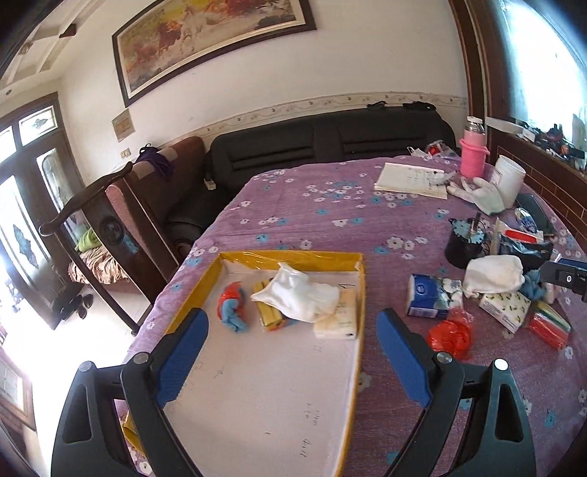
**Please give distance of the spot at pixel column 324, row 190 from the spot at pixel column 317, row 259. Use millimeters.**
roughly 312 mm

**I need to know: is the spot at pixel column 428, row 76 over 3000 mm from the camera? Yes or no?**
no

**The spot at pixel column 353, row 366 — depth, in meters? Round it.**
roughly 0.21 m

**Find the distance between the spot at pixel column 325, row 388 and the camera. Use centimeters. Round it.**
roughly 20 cm

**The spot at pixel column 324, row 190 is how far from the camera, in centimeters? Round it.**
roughly 58 cm

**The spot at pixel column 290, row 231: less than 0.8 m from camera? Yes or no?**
yes

